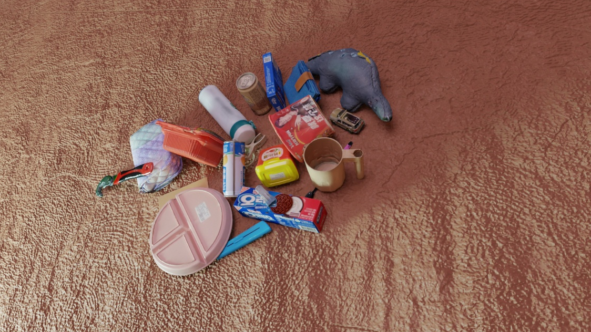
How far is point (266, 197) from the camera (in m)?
1.062
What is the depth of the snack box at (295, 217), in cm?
108.6
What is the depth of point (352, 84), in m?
1.141
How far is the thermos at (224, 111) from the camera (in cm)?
130.4
